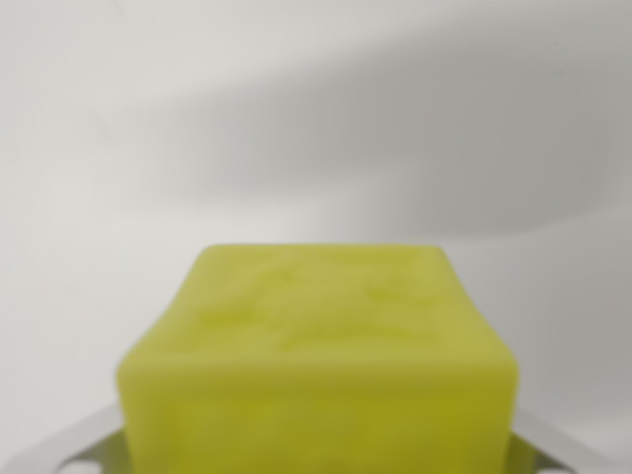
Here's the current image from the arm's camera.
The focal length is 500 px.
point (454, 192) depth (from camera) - 21.7 centimetres.
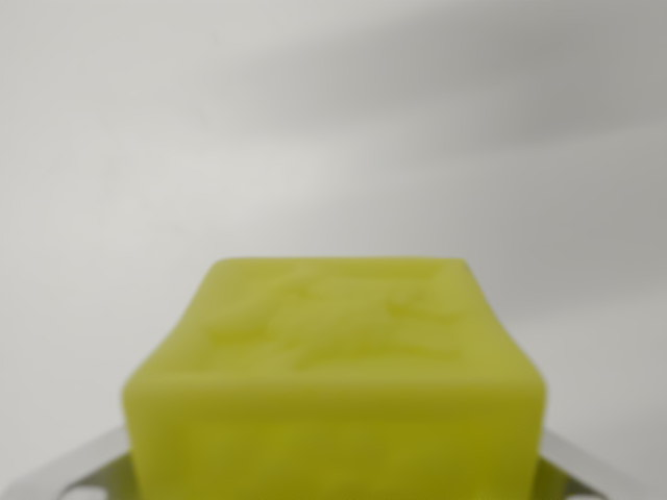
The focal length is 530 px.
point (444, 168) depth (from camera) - 34.9 centimetres.
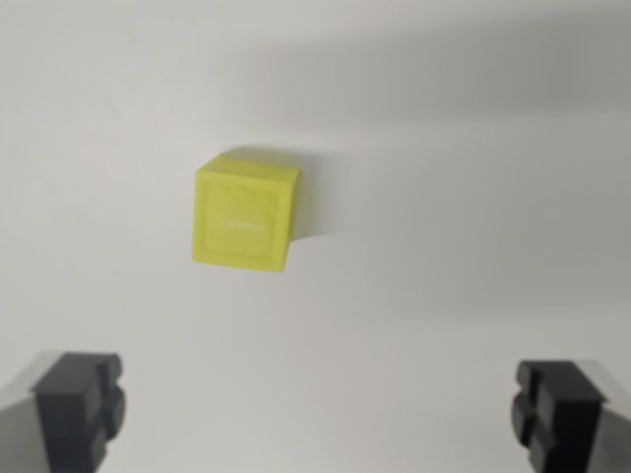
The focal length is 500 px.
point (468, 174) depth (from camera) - 32.7 centimetres.
